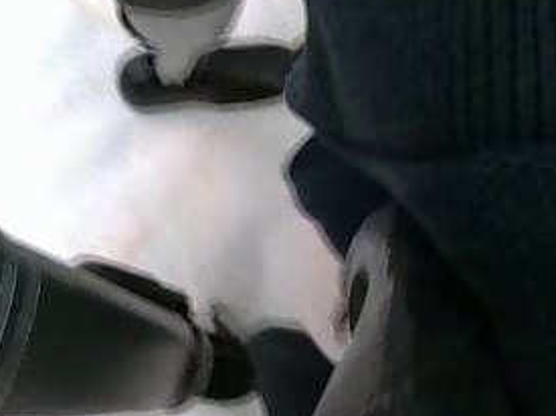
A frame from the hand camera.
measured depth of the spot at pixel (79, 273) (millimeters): 375
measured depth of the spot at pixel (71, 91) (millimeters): 874
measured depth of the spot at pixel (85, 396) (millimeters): 385
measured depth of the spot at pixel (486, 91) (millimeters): 60
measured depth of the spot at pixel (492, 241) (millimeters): 58
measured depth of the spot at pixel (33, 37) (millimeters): 889
